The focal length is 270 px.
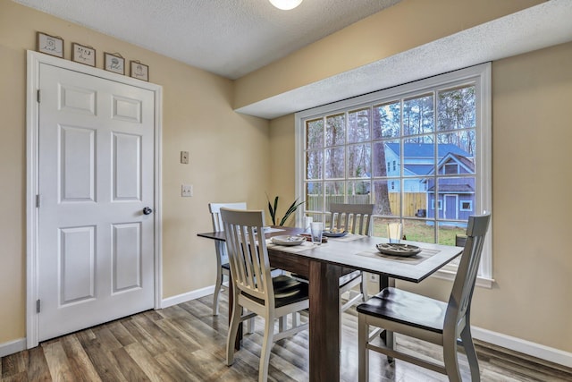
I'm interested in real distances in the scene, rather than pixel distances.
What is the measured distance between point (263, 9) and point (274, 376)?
2.42 metres

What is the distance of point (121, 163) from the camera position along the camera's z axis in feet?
7.84

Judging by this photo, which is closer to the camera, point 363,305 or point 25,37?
point 363,305

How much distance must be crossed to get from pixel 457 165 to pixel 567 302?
1.12 m

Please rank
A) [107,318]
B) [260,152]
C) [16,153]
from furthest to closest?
[260,152], [107,318], [16,153]

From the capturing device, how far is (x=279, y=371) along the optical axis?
1.68m

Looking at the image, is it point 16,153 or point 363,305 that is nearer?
point 363,305

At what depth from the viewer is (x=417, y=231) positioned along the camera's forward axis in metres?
2.45

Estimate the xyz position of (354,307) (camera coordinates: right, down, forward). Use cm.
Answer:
(63, 107, 254)

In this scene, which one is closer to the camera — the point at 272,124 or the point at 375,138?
the point at 375,138

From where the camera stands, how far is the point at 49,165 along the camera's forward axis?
2.04 m

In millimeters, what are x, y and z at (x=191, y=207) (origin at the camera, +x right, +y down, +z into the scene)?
(-982, 168, 2857)

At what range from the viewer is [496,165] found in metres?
2.01

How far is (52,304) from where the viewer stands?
6.72 ft

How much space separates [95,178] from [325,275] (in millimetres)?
2030

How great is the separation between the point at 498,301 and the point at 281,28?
2636 mm

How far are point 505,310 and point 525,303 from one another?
0.14 metres

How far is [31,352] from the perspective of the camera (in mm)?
1883

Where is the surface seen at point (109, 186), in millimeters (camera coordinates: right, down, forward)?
(-1495, -38, 2324)

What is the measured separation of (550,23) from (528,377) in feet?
6.79

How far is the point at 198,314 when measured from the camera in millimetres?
2486

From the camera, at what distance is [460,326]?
1.32 m

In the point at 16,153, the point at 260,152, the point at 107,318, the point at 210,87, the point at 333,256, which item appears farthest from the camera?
the point at 260,152
